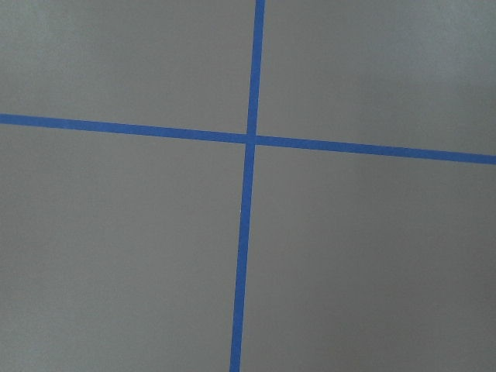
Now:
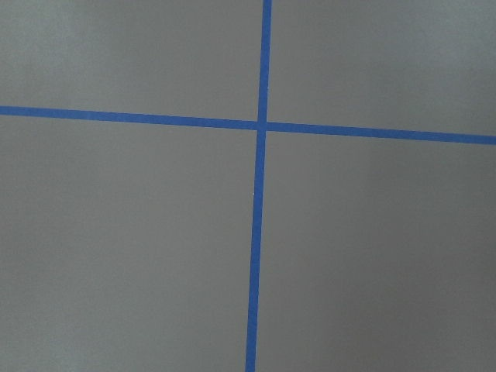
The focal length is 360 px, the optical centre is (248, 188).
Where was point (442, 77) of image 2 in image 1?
[439, 93]
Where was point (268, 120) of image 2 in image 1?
[257, 133]
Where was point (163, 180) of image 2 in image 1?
[145, 194]
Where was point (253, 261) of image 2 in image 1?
[239, 281]
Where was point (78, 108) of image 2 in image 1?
[55, 116]
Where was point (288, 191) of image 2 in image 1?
[277, 209]
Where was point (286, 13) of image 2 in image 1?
[279, 20]
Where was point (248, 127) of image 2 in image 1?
[236, 140]
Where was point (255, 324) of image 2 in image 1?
[239, 345]
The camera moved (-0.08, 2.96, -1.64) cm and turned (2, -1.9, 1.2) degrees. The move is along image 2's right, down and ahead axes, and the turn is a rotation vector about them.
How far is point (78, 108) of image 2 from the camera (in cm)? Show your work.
Same point in image 1: (55, 116)
Lens distortion: small
With the camera's turn undone = (55, 116) rotated by (-2, 1.9, -1.2) degrees = (70, 134)
Disparity in y = 134 - 108 = 26 px
Pixels from centre = 134 - 188 = -54 px
Depth = (focal length × move down - pixels from centre × move ahead) / disparity = (360 × 2.96 - (-54) × (-1.64)) / 26 = (1065.6 - 88.56) / 26 = 977.04 / 26 = 37.6 cm
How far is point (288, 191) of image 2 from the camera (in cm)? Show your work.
Same point in image 1: (277, 209)
Lens distortion: small
With the camera's turn undone = (277, 209) rotated by (-2, 1.9, -1.2) degrees = (290, 221)
Disparity in y = 221 - 191 = 30 px
Pixels from centre = 221 - 188 = 33 px
Depth = (focal length × move down - pixels from centre × move ahead) / disparity = (360 × 2.96 - 33 × (-1.64)) / 30 = (1065.6 - (-54.12)) / 30 = 1119.72 / 30 = 37.3 cm
